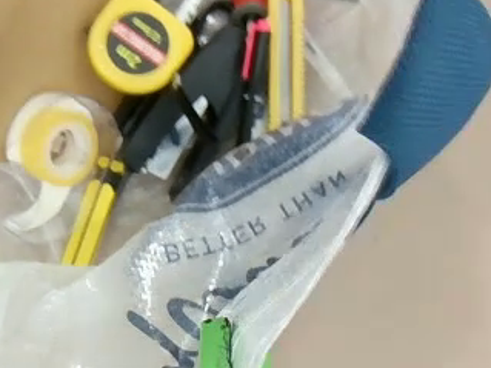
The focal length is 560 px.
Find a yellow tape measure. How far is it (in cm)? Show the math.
Pixel: (139, 43)
Edge pixels: (97, 17), (174, 73)
Size in the image = √((174 − 97)² + (73 − 17)²) = 95 px
True size ≈ 5.8 cm
Depth = focal length × true size ÷ size in the image = 560 × 5.8 ÷ 95 = 34.2 cm
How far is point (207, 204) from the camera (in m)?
0.21
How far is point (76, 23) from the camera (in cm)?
31.4
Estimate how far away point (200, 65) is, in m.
0.34
